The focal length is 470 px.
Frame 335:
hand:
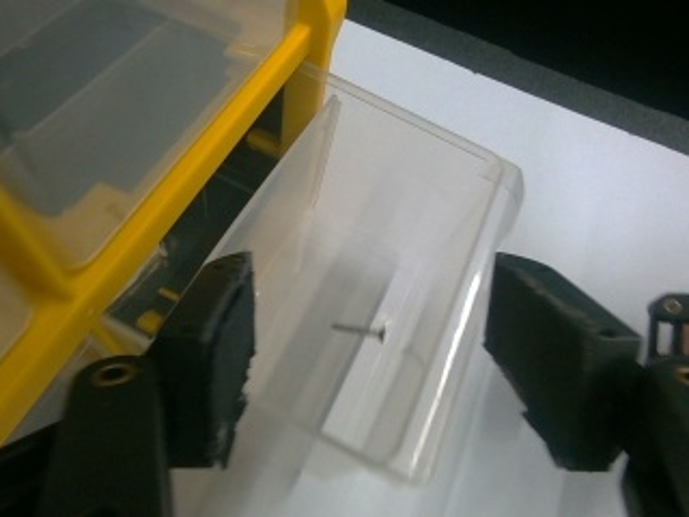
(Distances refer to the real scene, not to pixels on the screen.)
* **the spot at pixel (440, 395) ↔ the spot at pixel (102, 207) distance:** 4 in
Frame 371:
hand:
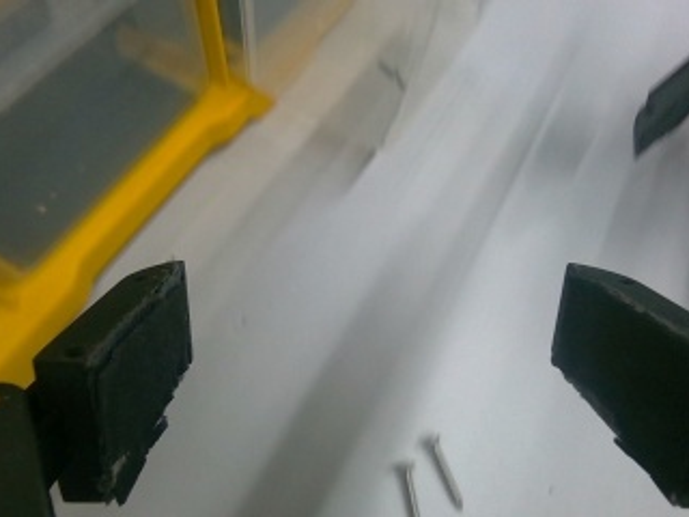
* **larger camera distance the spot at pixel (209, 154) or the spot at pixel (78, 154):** the spot at pixel (209, 154)
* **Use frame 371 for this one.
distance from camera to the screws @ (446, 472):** 7 in
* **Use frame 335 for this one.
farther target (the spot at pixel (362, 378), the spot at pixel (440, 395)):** the spot at pixel (362, 378)
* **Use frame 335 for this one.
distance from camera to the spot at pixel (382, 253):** 10 in
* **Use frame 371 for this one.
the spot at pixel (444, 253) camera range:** 8 in
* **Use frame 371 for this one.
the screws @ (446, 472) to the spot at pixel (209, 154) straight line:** 7 in
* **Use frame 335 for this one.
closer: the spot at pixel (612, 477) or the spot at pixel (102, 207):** the spot at pixel (102, 207)
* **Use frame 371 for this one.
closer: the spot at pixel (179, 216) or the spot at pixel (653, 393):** the spot at pixel (653, 393)
